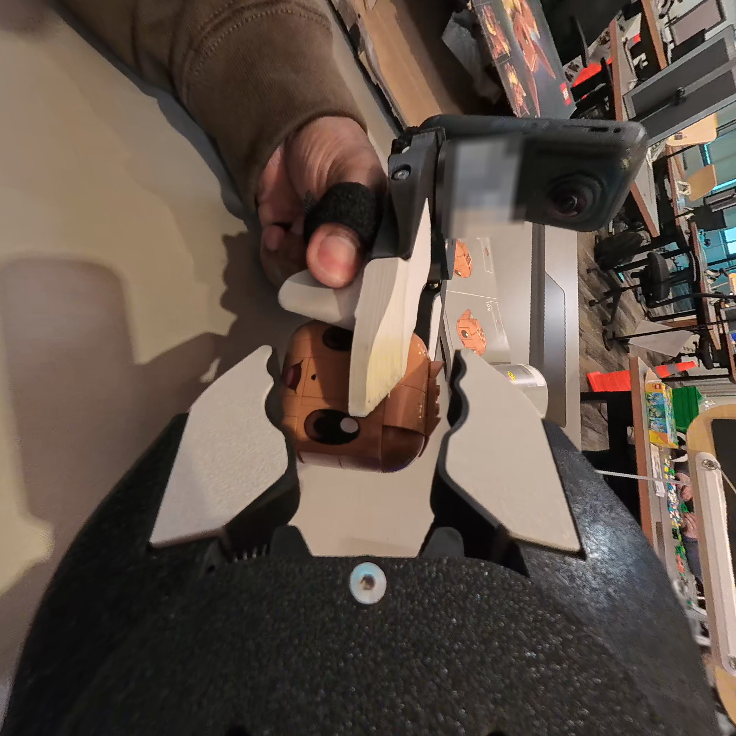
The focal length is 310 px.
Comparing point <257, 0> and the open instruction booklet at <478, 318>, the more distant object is the open instruction booklet at <478, 318>.
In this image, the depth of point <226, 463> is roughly 7.4 centimeters.
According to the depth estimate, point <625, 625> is 4.9 centimeters from the camera.
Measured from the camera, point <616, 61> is 181.9 centimeters away.
